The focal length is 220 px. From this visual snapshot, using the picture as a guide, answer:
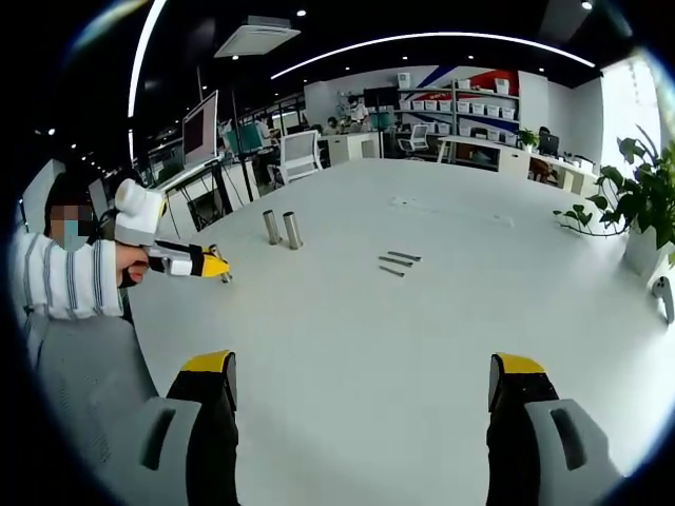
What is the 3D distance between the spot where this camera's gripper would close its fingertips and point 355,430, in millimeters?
78

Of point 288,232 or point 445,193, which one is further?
point 445,193

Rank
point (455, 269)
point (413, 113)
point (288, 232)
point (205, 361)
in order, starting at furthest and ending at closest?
point (413, 113) → point (288, 232) → point (455, 269) → point (205, 361)

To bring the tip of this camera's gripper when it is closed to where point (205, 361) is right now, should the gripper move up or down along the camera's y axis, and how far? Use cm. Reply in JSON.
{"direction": "up", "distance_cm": 2.4}

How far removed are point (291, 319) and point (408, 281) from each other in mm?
155

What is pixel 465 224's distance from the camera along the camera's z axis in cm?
40.6

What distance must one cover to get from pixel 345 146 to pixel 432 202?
313.2 centimetres

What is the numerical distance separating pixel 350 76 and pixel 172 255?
20.953ft

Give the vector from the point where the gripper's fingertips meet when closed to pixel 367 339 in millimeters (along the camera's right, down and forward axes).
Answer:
(12, 22, 93)

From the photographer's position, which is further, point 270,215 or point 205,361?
point 270,215

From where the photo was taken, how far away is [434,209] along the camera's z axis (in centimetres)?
47.4

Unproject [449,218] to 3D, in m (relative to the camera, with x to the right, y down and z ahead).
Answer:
(0.202, -0.082, 0.429)

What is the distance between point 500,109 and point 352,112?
3.088 meters

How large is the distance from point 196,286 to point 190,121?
75.1cm

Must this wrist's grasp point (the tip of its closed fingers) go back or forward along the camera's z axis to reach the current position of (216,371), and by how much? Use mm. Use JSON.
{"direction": "back", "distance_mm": 68}

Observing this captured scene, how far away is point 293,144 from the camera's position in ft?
6.729

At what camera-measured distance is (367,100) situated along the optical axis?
10.550 feet

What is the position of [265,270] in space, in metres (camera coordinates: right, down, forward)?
(-0.140, 0.020, 0.341)

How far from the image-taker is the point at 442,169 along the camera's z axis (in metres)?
0.809

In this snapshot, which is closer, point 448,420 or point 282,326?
point 448,420

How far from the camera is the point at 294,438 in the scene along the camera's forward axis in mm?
136

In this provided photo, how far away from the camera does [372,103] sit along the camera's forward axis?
10.573 feet

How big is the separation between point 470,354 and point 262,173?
152.29 inches

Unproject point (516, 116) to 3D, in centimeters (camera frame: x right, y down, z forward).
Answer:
(324.2, -280.6, 284.8)

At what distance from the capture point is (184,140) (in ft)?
2.129

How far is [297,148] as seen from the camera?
2122 mm

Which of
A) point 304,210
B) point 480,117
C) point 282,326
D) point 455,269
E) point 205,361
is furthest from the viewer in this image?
point 480,117
